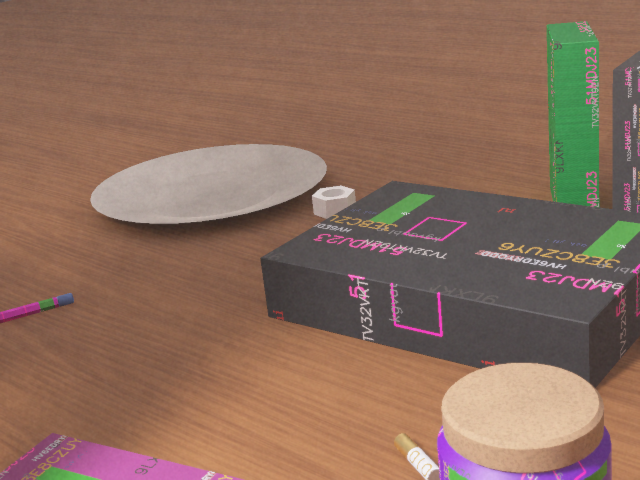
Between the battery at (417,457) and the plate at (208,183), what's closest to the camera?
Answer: the battery
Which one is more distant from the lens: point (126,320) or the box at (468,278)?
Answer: point (126,320)
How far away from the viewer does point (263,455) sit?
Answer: 25 inches
